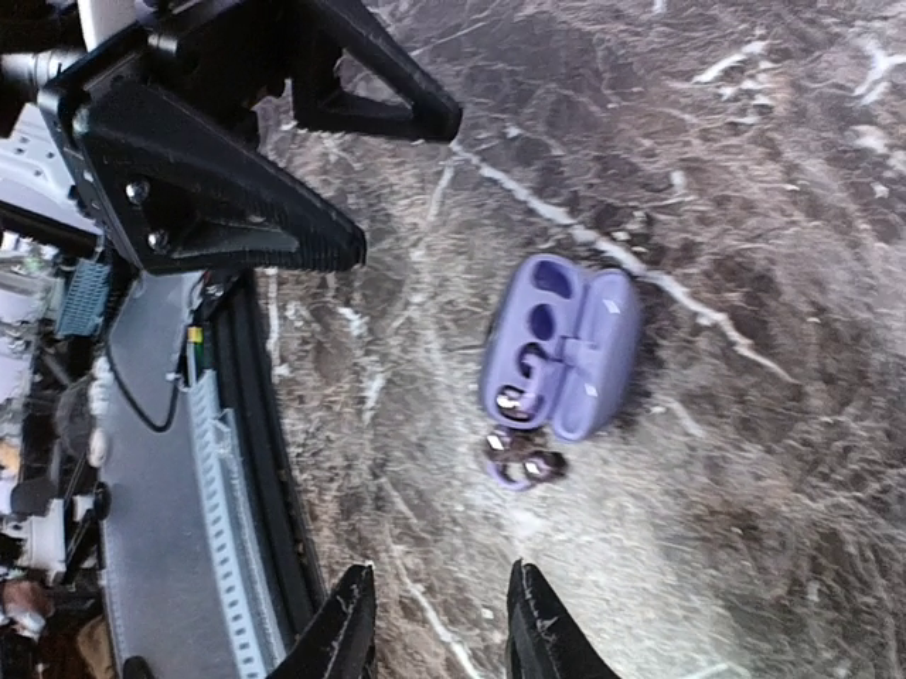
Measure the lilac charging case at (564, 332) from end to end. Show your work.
Physical size: about 5.8 cm
Edge pixels: (544, 424), (580, 267)
Apparent size = sqrt((580 - 544)^2 + (424 - 267)^2) = 161 px
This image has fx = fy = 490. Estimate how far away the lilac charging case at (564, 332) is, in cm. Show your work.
Depth = focal length * physical size / apparent size = 490 * 5.8 / 161 = 17.7 cm
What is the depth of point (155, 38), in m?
0.105
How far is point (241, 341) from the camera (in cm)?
35.8
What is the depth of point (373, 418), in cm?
24.6
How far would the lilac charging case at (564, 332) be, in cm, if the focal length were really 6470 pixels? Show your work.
Depth = focal length * physical size / apparent size = 6470 * 5.8 / 161 = 233.1 cm
